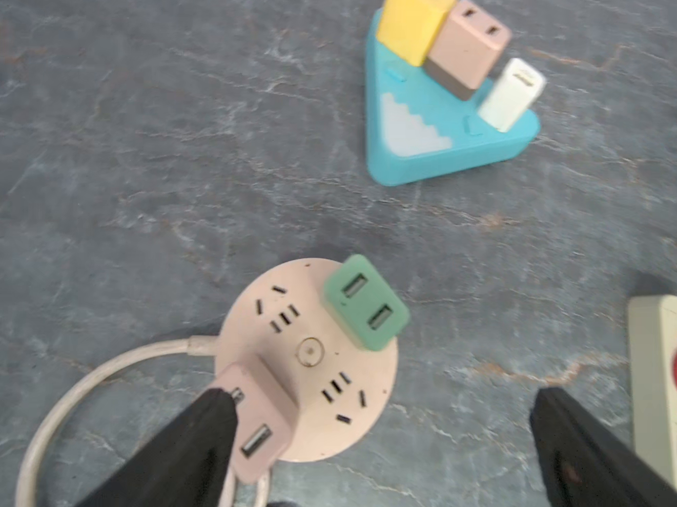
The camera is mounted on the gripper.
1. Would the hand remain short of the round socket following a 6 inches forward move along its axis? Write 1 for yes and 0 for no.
0
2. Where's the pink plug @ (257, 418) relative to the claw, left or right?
left
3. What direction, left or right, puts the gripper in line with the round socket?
left
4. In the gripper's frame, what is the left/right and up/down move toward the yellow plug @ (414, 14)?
right 0.9 inches, up 3.7 inches
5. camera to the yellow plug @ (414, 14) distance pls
about 8.7 inches
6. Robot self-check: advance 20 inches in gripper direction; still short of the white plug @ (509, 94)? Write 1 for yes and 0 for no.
0
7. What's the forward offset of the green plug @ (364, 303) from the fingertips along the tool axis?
about 2.5 inches
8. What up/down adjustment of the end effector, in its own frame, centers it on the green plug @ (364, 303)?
down 0.8 inches
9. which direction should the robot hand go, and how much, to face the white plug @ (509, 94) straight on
right 3.4 inches, up 2.0 inches
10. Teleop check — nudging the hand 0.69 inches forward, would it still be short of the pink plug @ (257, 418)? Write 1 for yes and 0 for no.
1
